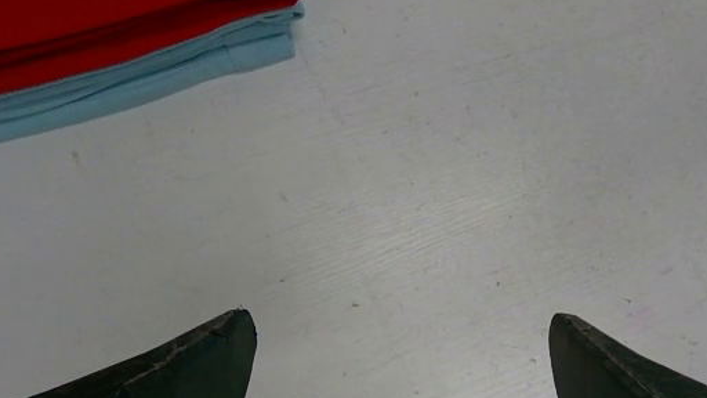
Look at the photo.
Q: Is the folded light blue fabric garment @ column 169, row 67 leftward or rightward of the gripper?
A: left
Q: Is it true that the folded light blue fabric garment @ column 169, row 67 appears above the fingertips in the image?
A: yes
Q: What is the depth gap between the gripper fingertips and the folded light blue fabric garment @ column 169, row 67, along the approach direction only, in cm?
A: 21.7
